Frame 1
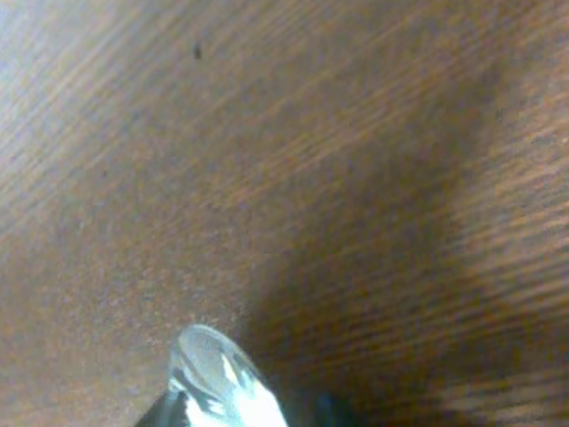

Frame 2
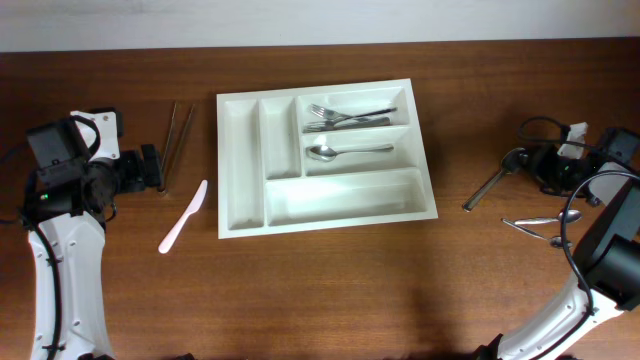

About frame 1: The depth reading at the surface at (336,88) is ten centimetres.
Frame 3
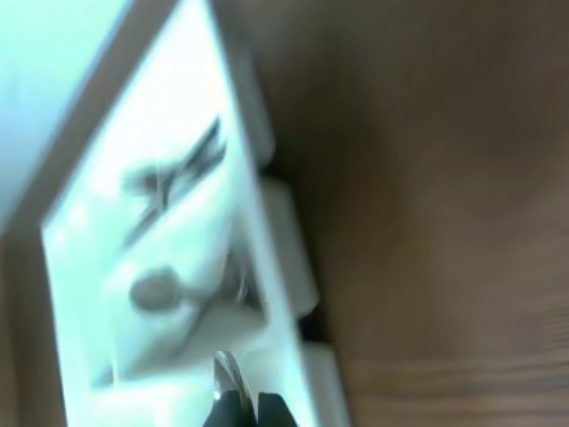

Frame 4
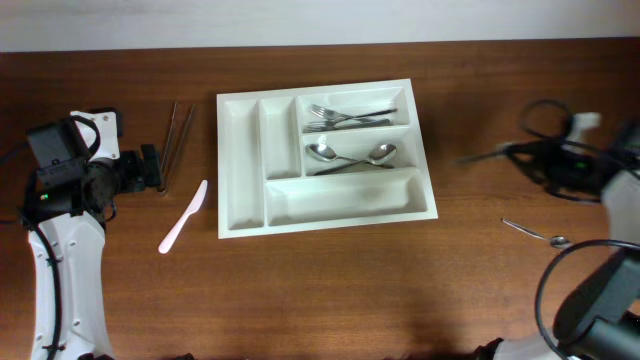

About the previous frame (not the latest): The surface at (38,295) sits eighty-two centimetres from the camera.
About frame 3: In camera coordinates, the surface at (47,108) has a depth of sixty-eight centimetres.
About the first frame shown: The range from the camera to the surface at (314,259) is ten centimetres.
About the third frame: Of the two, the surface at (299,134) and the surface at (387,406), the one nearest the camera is the surface at (387,406).
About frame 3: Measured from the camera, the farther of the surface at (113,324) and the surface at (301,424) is the surface at (113,324).
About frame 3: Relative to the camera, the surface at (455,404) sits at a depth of twenty-three centimetres.
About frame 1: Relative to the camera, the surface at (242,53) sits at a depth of twelve centimetres.
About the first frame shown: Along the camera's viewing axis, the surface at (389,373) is nine centimetres out.
